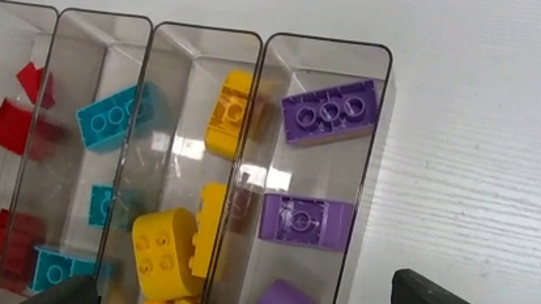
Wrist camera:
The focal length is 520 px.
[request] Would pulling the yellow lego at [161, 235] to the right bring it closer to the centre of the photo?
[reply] yes
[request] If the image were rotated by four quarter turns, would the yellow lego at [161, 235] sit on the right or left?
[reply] left
